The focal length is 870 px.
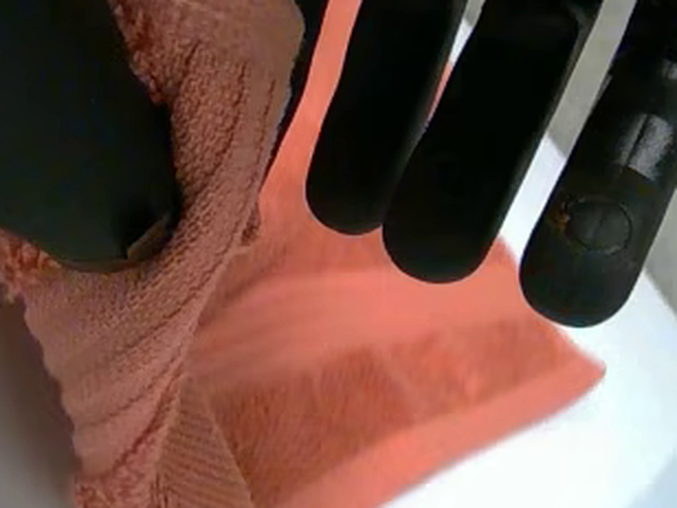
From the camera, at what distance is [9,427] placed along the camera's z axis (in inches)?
6.88

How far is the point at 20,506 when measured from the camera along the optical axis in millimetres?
166

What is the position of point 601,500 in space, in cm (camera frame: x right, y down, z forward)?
(10.8, 10.1, 35.3)

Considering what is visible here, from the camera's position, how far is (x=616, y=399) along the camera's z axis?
0.438 metres

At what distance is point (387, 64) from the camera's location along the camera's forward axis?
0.144 metres

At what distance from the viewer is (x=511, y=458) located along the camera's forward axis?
320 millimetres

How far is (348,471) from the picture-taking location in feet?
0.786

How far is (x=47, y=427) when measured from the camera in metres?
0.181

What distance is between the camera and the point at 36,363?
189 millimetres

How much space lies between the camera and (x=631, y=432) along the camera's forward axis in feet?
1.397
